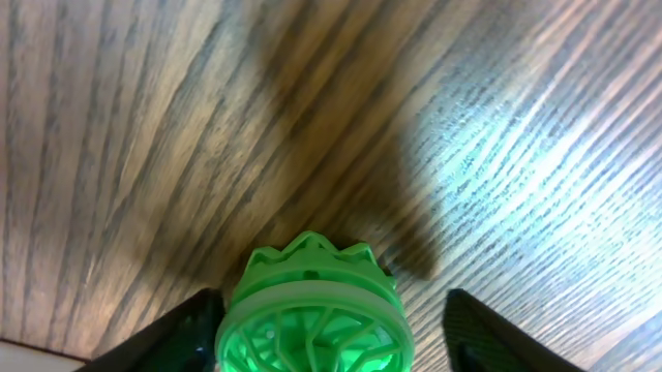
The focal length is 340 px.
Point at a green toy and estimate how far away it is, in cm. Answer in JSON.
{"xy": [316, 319], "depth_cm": 7.8}
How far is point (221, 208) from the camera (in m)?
0.092
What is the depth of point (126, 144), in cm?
8.3
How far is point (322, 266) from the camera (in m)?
0.083
